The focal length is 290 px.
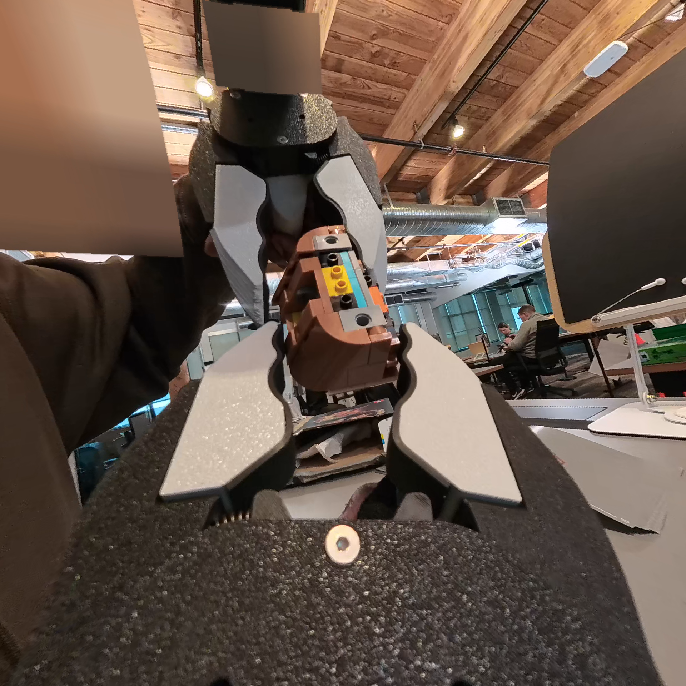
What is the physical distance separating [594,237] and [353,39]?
2.731m

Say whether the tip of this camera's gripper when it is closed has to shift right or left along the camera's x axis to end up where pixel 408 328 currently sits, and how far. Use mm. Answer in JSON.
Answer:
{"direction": "right", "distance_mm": 28}

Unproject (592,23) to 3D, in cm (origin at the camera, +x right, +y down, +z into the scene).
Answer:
(210.0, -268.9, 241.8)

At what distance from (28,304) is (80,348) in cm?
5.1

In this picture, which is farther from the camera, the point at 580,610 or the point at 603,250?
the point at 603,250

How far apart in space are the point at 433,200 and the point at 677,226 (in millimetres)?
4404

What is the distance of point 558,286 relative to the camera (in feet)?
1.832

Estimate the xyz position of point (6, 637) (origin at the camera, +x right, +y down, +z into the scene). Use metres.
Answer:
(-0.189, 0.166, 0.162)

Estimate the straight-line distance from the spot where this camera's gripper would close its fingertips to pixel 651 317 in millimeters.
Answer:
550

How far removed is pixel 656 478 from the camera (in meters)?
0.280

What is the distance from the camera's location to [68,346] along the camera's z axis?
0.267 metres

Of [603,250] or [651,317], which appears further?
[603,250]

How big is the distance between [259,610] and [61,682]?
25 millimetres

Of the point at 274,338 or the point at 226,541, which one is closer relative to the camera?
the point at 226,541

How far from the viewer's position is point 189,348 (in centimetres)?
34.0

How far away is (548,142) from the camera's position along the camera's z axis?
386.8cm

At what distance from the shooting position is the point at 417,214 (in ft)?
11.616

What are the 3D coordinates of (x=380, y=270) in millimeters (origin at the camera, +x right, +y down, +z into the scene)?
(20, -39, 153)

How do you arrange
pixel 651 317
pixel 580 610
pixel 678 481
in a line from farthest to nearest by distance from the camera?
pixel 651 317, pixel 678 481, pixel 580 610

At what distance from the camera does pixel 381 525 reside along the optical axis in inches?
2.08

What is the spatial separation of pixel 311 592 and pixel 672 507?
1.177 ft

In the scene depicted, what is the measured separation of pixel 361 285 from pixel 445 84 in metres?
3.185

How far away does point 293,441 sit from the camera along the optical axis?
76 millimetres

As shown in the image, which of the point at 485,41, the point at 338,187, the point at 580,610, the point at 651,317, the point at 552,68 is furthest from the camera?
the point at 552,68

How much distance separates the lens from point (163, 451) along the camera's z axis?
69 mm

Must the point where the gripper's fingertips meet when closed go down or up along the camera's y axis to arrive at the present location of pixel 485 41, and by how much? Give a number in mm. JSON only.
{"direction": "up", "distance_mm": 2155}

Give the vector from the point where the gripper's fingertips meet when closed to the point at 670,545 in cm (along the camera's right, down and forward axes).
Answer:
(23.7, 15.4, 6.4)
